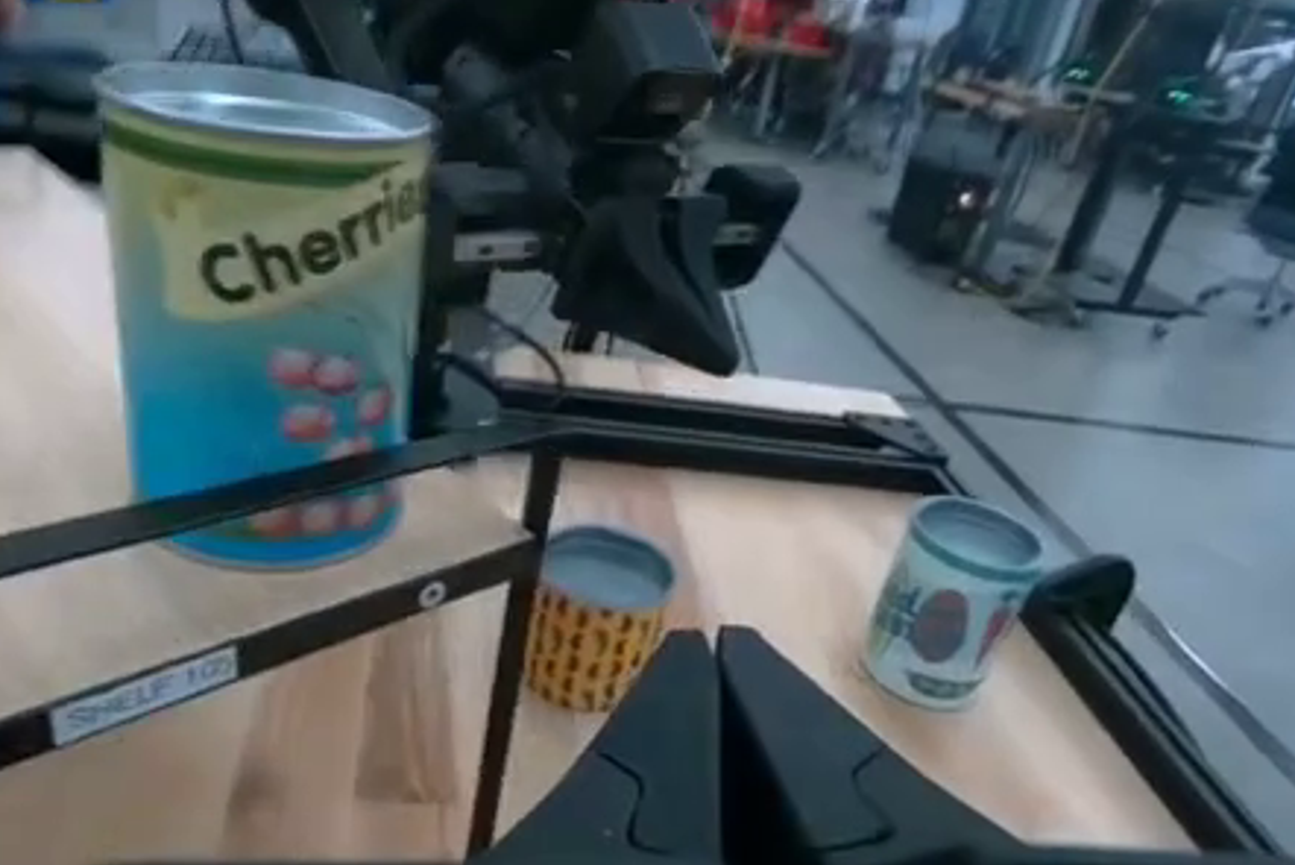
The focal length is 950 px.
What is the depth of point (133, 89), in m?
0.185
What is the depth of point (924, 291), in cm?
457.7
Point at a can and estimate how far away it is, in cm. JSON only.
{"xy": [265, 165], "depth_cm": 17.5}
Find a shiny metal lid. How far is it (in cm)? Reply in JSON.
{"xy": [273, 98], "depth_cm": 20.8}
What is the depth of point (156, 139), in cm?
17.7
